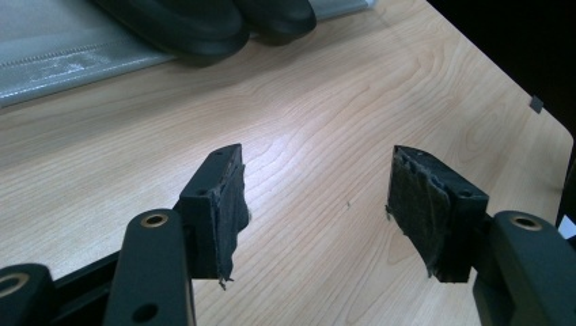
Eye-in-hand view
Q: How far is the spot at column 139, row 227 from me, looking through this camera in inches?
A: 2.6 inches
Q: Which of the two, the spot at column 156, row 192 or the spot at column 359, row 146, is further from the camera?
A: the spot at column 359, row 146
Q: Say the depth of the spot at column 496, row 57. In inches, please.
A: 21.8 inches
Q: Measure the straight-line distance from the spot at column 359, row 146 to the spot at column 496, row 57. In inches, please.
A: 18.3 inches
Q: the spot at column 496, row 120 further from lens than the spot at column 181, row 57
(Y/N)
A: Y
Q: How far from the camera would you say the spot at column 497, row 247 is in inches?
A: 2.5 inches
